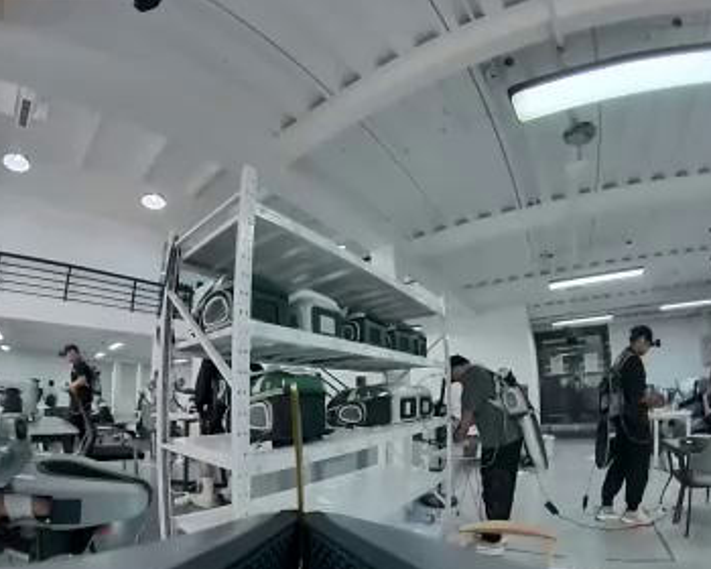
The camera sees the spot at (547, 261) at a depth of 4.00 m.
Judging by eye, the spot at (169, 104) is 1.49 m from the camera.
Taking depth into account, the spot at (169, 368) and the spot at (332, 472) are 3.72 m apart.
The range from the camera to the spot at (328, 161) is 2.31 m.
From where the picture was taken, the spot at (222, 291) is about 1.02 m away.
Compared with the spot at (169, 368), the spot at (484, 389) is farther from the lens by 0.99 m.
The photo places the spot at (332, 472) at a depth of 3.91 m.
